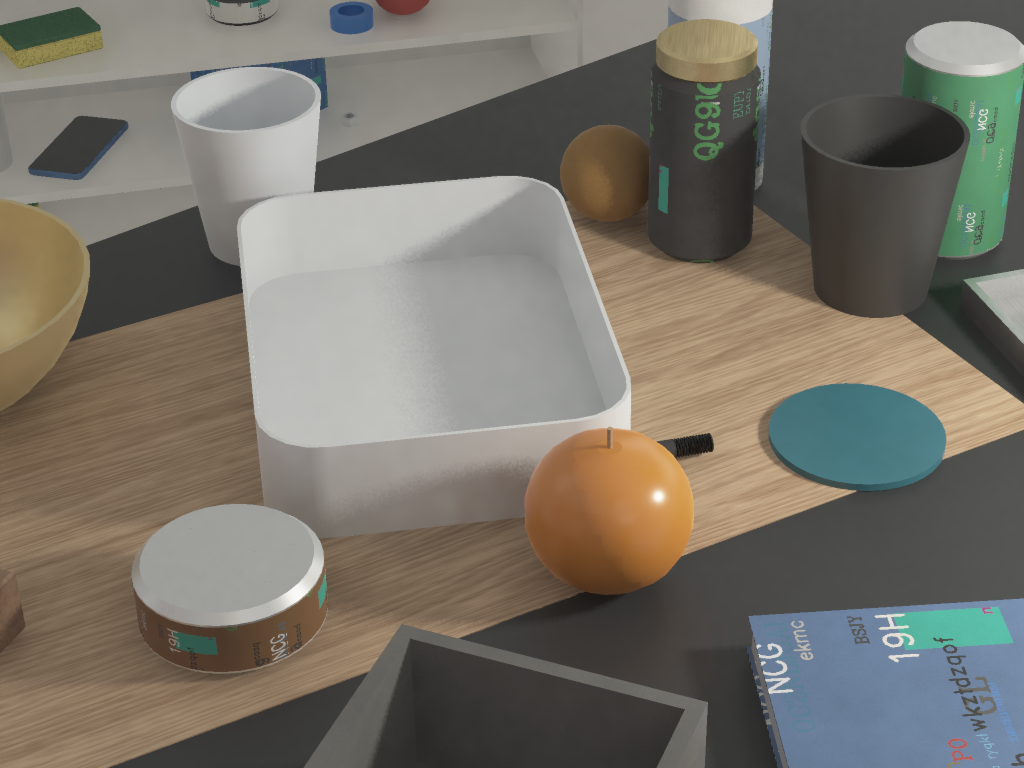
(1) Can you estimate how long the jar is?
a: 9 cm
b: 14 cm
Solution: b
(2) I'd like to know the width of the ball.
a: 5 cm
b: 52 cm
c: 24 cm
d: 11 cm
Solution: a
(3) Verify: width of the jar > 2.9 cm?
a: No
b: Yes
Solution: b
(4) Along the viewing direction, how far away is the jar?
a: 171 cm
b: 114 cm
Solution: b
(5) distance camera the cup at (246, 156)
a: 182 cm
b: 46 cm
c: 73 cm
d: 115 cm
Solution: d
